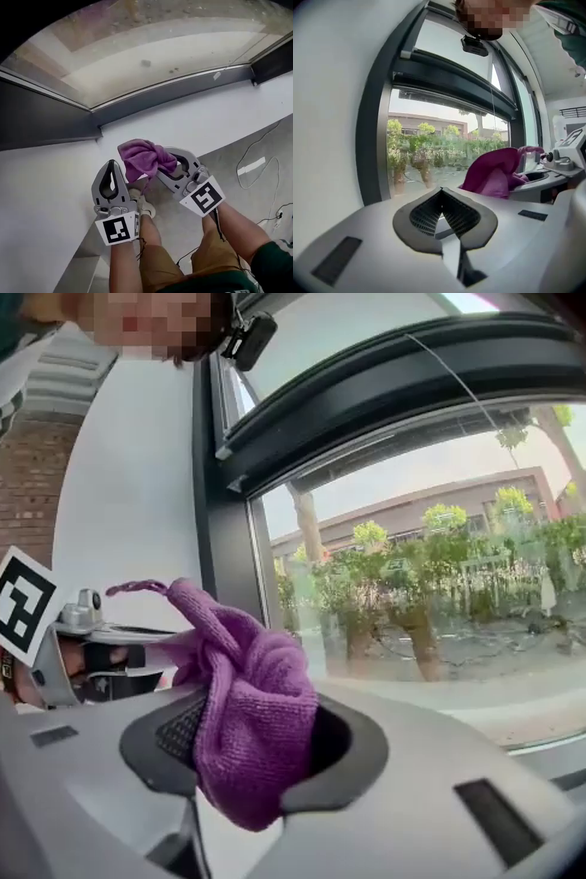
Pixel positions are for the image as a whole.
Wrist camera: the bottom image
Q1. In this picture, how far from the camera is the point at (x=381, y=551)? Roughly is fine.
A1. approximately 29 centimeters

Q2. In this picture, how far from the camera is the point at (x=184, y=497)? Roughly is fine.
A2. approximately 31 centimeters

Q3. In this picture, how far from the camera is the point at (x=273, y=535)? Roughly is fine.
A3. approximately 38 centimeters

Q4. In this picture, how far from the camera is the cloth located at (x=250, y=721)? Roughly is fine.
A4. approximately 7 centimeters

Q5. In this picture, how far from the camera is the point at (x=296, y=588)? Roughly is fine.
A5. approximately 38 centimeters

Q6. In this picture, how far from the camera is the point at (x=271, y=459)? Roughly is fine.
A6. approximately 29 centimeters

Q7. How far off is the point at (x=114, y=548) from whoever took this picture? Roughly is fine.
A7. approximately 21 centimeters

